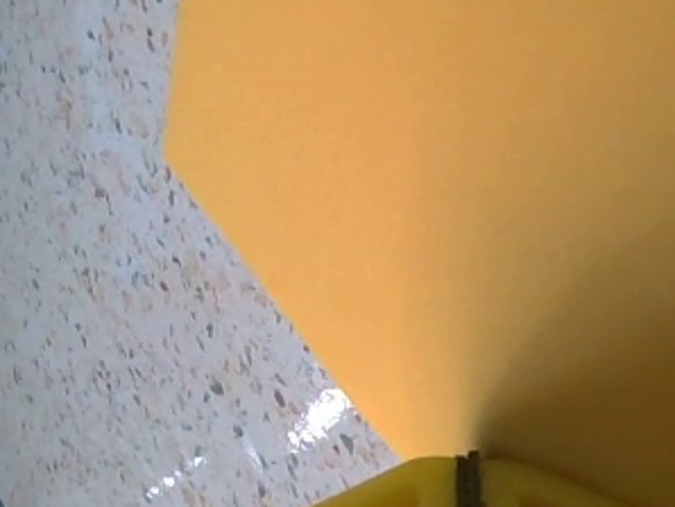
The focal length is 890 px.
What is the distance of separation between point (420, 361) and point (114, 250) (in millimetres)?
90

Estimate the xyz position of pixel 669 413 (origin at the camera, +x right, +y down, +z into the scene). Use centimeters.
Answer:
(2.8, 1.4, 7.3)

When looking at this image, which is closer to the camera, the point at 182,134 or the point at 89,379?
the point at 182,134

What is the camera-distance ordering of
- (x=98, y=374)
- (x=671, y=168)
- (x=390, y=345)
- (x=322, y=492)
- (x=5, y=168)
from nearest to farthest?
(x=671, y=168)
(x=390, y=345)
(x=322, y=492)
(x=98, y=374)
(x=5, y=168)

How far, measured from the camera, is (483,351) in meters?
0.092

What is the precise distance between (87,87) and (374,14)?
0.291ft

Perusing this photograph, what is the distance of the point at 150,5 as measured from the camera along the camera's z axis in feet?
0.452

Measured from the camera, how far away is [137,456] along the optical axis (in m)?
0.191

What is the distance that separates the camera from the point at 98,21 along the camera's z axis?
0.156 metres

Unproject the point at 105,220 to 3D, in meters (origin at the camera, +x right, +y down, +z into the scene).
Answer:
(-0.043, -0.007, 0.174)

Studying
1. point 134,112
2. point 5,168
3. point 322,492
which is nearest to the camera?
point 322,492

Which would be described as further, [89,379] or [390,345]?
[89,379]

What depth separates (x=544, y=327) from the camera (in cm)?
8.3

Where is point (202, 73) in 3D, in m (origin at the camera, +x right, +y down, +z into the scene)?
(-0.019, -0.026, 0.128)

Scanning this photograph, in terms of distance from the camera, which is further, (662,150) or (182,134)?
(182,134)

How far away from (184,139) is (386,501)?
74 millimetres

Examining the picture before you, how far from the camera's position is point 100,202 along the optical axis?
175 mm

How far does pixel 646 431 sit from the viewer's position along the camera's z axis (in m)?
0.076

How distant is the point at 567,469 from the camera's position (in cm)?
8.5

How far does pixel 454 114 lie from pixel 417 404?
0.035 metres

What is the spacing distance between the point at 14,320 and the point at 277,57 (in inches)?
6.34

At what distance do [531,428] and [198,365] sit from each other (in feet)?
0.258

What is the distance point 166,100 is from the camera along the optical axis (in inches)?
5.55
